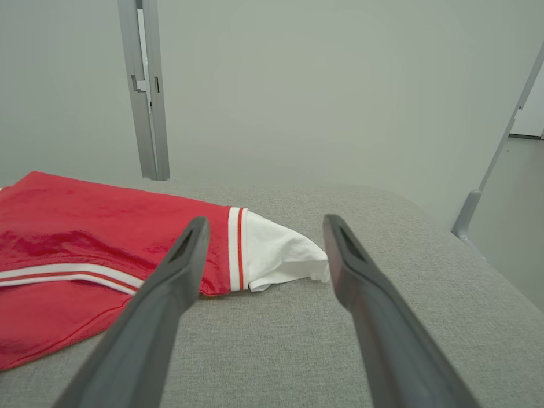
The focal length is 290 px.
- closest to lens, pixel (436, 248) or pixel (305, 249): Pixel (305, 249)
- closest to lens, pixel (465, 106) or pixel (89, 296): Pixel (89, 296)
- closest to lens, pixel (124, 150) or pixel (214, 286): Pixel (214, 286)
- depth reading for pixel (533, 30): 720 millimeters
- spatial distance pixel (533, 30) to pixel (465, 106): 234 millimeters
